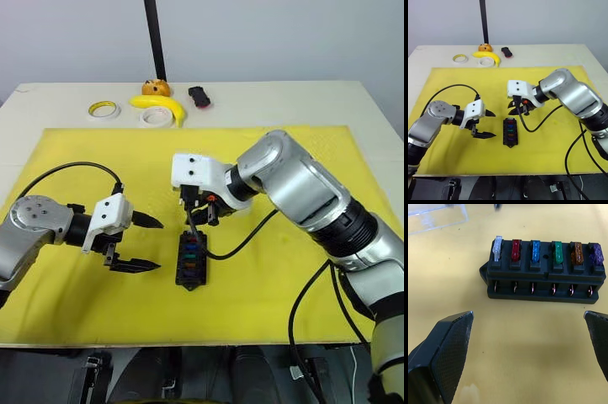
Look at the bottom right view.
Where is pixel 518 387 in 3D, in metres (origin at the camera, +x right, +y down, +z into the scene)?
(0.007, 0.056, 0.109)

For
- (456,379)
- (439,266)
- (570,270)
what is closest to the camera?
(456,379)

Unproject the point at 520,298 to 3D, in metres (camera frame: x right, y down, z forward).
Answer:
(0.011, -0.005, 0.140)

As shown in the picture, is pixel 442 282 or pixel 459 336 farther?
pixel 442 282

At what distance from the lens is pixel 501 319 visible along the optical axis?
5.30 inches

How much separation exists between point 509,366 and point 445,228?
0.161 meters

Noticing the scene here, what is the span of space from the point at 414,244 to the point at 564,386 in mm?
192

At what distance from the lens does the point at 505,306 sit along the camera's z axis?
0.141m

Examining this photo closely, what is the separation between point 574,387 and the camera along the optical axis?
10.3 cm

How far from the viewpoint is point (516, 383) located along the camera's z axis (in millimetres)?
111

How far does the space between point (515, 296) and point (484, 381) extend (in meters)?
0.069

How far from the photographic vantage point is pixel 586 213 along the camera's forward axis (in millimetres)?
190

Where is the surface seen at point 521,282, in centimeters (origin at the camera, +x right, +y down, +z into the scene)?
(1.1, -1.8, 13.1)

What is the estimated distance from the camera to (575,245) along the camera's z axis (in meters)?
0.124

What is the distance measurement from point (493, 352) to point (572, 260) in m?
0.092

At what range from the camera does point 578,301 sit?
135mm

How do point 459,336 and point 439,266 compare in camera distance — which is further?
point 439,266

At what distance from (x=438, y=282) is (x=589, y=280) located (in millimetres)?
130

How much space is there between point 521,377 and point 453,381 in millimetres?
55

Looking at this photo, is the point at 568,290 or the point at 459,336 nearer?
the point at 459,336

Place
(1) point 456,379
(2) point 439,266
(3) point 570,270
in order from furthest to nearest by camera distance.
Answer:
(2) point 439,266 > (3) point 570,270 > (1) point 456,379

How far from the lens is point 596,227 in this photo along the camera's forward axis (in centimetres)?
17.8

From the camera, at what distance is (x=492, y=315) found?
137 millimetres
